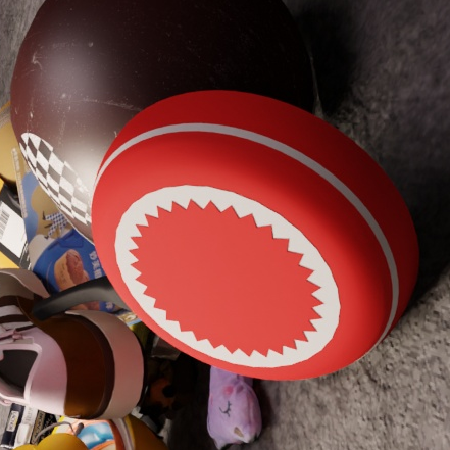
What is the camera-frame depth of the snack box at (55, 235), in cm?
91.0
